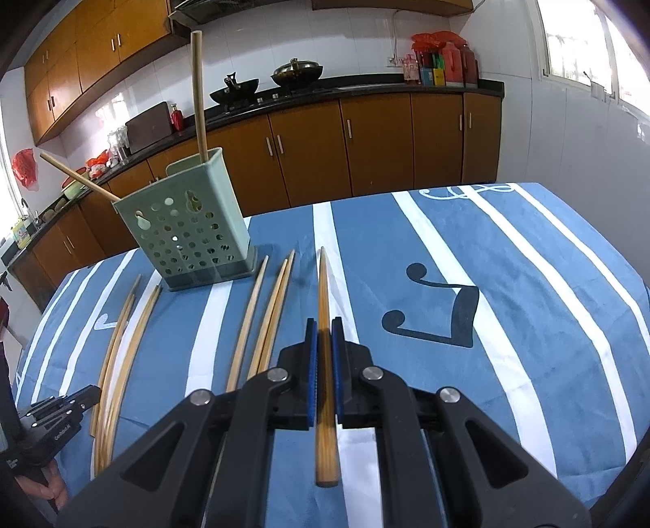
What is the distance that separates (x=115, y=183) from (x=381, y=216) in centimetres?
162.9

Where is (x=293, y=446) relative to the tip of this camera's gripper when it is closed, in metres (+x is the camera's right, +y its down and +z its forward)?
(-0.022, 0.089, 0.009)

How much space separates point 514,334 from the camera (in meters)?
0.167

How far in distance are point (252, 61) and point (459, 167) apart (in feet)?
5.233

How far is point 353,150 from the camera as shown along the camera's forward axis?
4.193 feet

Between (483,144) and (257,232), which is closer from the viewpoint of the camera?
(257,232)

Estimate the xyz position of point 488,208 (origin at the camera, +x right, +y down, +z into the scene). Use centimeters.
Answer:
(25.7, -8.9, 32.4)

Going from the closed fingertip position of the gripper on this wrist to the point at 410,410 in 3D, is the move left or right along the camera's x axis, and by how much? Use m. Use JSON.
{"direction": "right", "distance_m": 0.023}

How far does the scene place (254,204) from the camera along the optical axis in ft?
4.601

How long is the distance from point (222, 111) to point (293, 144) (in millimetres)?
753

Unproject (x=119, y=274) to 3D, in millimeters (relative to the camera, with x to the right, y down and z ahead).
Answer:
(-374, 19, 342)

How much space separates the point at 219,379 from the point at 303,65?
151.7 cm

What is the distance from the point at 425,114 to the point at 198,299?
4.819 feet

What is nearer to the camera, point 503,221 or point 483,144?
point 503,221

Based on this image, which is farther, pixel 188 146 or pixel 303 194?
pixel 303 194

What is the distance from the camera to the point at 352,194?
1.460 m

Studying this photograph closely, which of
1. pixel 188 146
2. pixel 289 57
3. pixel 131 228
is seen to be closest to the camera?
pixel 131 228

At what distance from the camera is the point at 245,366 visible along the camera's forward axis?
19.2 centimetres

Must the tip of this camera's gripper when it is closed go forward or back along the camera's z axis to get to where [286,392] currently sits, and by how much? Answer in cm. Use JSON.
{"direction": "back", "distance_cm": 5.7}

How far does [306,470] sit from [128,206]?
11.17 inches

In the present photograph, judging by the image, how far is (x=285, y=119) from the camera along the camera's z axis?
111.6 cm

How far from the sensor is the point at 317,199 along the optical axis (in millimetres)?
1448

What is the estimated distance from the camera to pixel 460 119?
1183 mm

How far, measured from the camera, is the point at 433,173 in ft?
4.661

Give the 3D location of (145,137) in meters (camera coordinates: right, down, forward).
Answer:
(-1.356, -0.968, 1.346)

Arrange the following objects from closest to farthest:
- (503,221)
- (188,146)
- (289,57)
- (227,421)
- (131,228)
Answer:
(227,421), (131,228), (503,221), (188,146), (289,57)

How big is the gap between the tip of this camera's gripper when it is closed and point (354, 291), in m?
0.116
